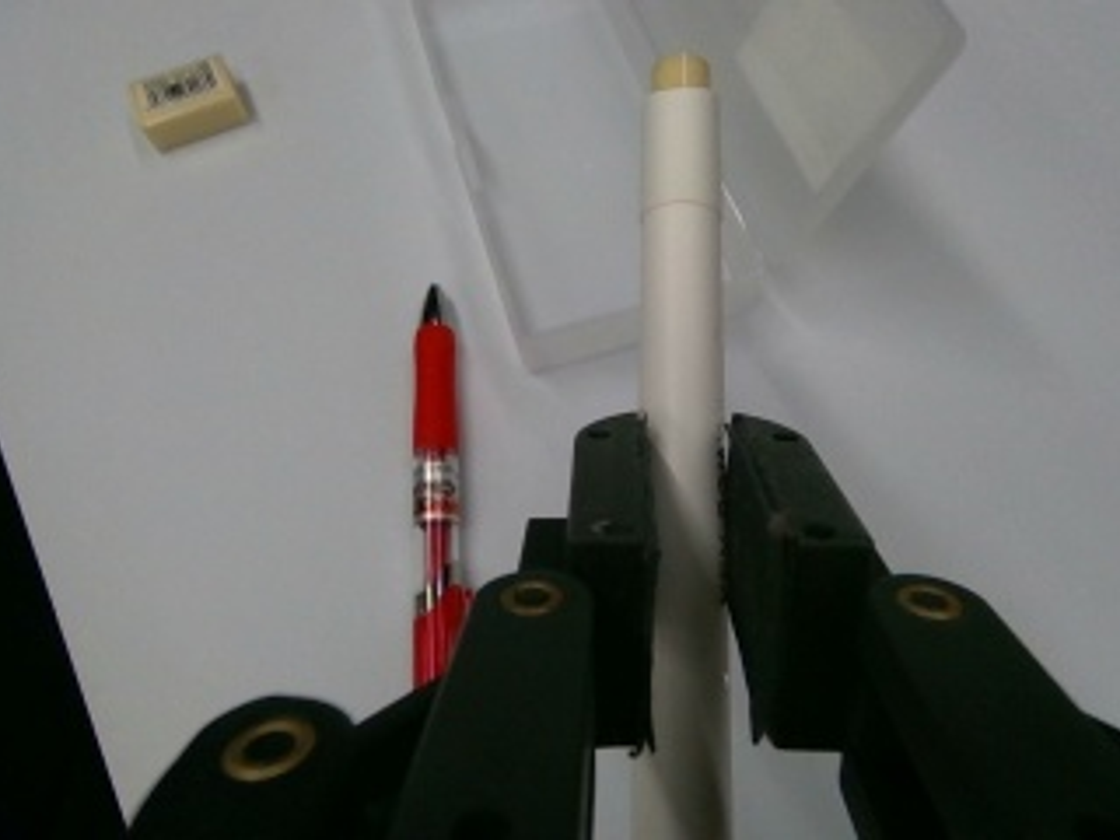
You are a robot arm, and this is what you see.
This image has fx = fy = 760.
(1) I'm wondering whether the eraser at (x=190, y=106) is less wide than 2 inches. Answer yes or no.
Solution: Yes.
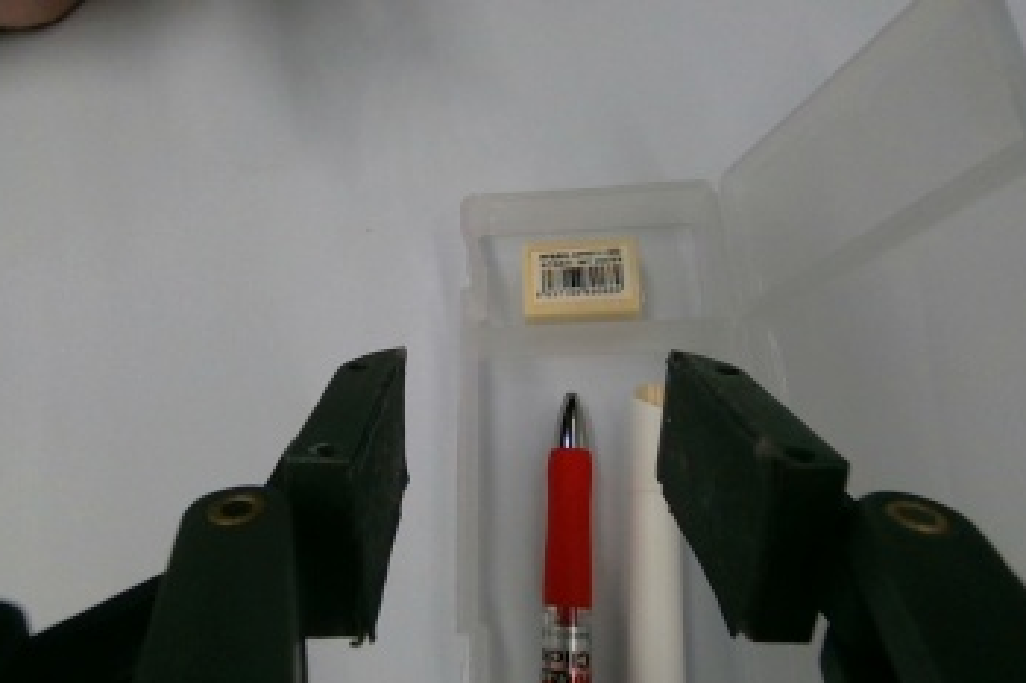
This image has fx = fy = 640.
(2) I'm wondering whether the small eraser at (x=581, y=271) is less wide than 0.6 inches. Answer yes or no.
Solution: No.
